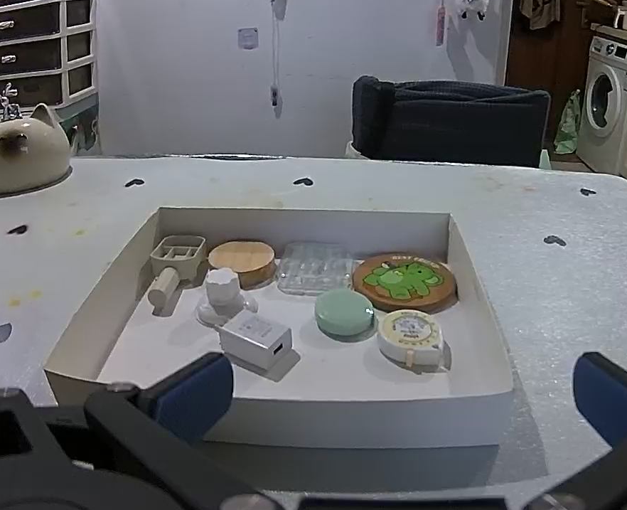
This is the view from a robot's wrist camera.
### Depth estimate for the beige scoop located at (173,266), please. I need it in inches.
About 19.9 inches.

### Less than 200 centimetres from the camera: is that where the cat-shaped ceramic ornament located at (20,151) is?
Yep.

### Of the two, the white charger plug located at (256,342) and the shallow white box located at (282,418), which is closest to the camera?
The shallow white box.

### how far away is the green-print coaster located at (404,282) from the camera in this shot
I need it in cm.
About 49.0 centimetres.

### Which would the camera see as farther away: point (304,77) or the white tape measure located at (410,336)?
Point (304,77).

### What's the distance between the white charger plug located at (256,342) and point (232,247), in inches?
About 6.5 inches.

